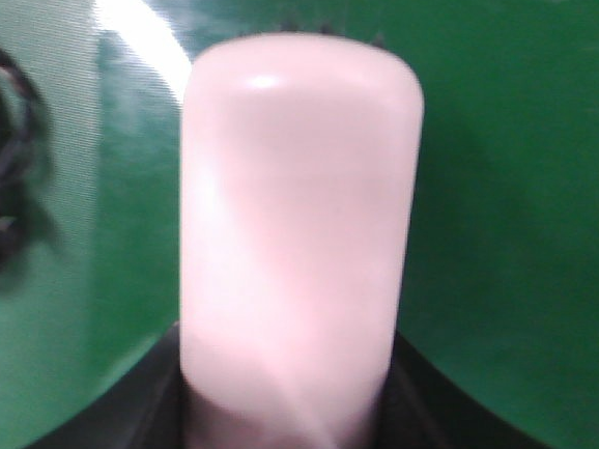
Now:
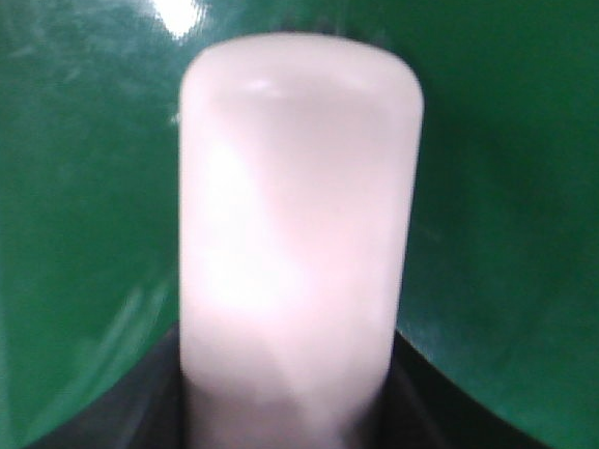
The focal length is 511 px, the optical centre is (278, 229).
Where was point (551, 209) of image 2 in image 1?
[496, 170]
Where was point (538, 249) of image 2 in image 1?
[489, 201]
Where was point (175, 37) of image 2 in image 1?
hidden
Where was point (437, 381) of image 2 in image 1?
on the gripper
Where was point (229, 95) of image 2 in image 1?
moved
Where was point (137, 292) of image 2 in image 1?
hidden
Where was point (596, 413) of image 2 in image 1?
[550, 340]
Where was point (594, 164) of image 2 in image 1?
[522, 135]
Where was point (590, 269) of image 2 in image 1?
[529, 215]
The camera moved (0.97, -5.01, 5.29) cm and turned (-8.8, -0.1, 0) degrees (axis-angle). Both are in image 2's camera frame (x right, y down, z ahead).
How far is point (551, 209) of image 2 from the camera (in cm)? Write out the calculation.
Same point in image 1: (496, 170)
Lens distortion: small
Without the rotation = (496, 170) rotated by (8.8, 0.1, 0) degrees = (504, 88)
Shift in y = 88 − 209 = -121 px
Pixels from centre = 88 − 229 = -141 px
Depth = (focal length × move down − pixels from centre × move ahead) / shift = (511 × (-5.01) − (-141) × 5.29) / (-121) = (-2560.11 − (-745.89)) / (-121) = -1814.22 / (-121) = 15.0 cm
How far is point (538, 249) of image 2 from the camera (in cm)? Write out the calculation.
Same point in image 1: (489, 201)
Lens distortion: small
Without the rotation = (489, 201) rotated by (8.8, 0.1, 0) degrees = (494, 121)
Shift in y = 121 − 249 = -128 px
Pixels from centre = 121 − 229 = -108 px
Depth = (focal length × move down − pixels from centre × move ahead) / shift = (511 × (-5.01) − (-108) × 5.29) / (-128) = (-2560.11 − (-571.32)) / (-128) = -1988.79 / (-128) = 15.5 cm
